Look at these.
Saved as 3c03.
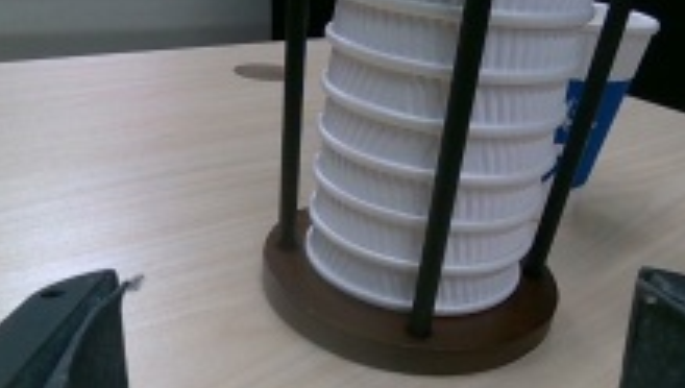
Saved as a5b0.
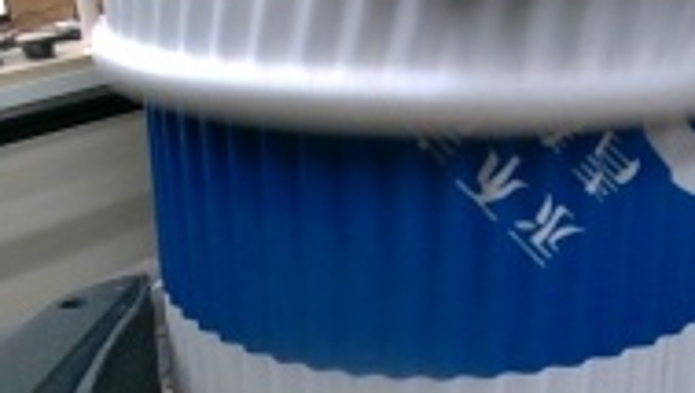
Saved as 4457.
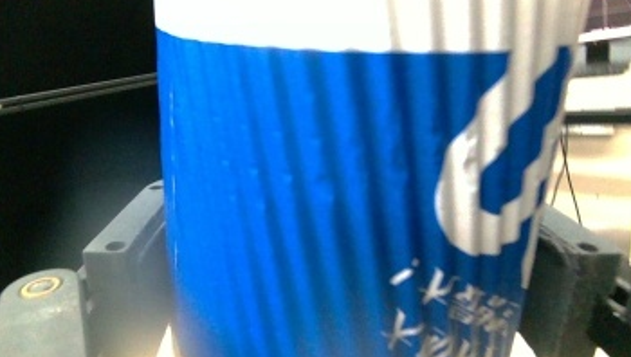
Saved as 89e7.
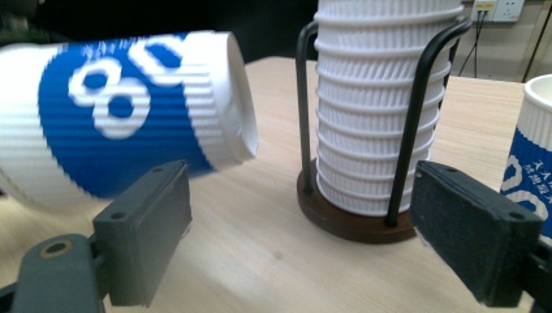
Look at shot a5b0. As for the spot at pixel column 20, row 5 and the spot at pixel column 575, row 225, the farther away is the spot at pixel column 20, row 5.
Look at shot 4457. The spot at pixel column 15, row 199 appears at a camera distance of 41 inches.
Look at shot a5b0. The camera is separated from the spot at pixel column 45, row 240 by 67 inches.
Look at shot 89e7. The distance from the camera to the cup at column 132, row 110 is 4 inches.
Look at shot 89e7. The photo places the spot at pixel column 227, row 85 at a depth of 4 inches.
